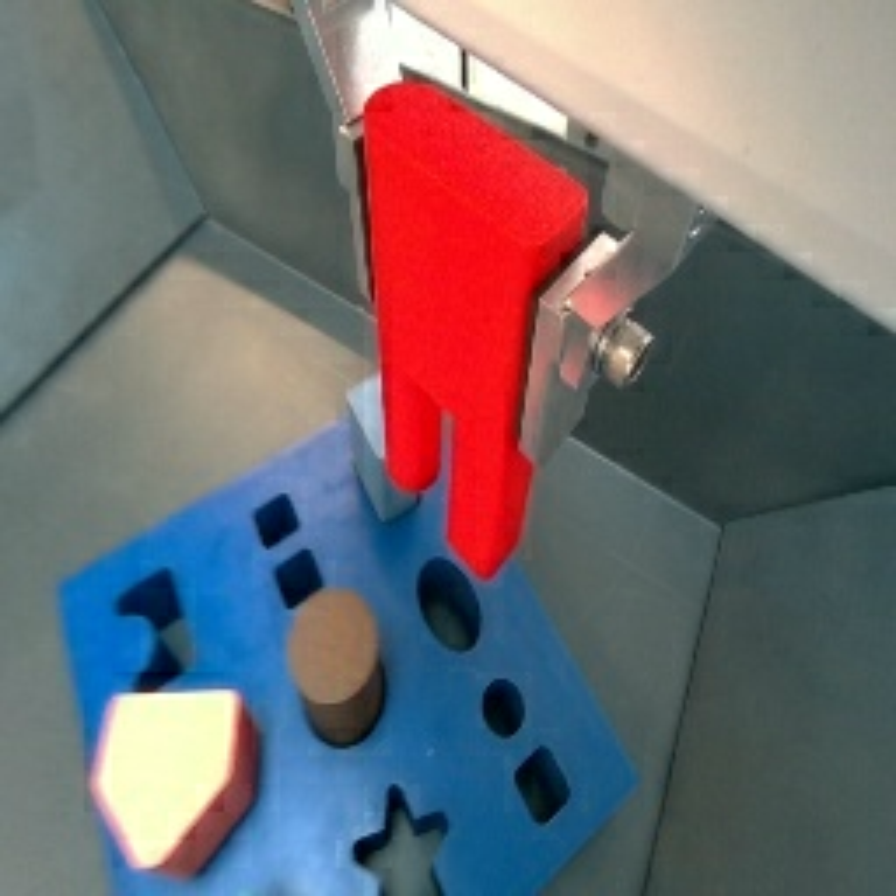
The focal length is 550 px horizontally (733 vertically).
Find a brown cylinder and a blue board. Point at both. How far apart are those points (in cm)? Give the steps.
Brown cylinder: pixel (334, 638), depth ≈ 24.4 cm
Blue board: pixel (498, 827), depth ≈ 25.9 cm
Offset in the image plane ≈ 10.4 cm
Depth offset = 25.9 − 24.4 = 1.5 cm
Total distance = √(offset in the image plane² + depth offset²) = √(10.4² + 1.5²) = 10.5 cm
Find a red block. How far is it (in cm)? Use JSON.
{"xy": [467, 225], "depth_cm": 11.0}
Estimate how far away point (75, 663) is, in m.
0.282
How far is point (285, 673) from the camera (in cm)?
28.5
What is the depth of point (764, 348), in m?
0.320
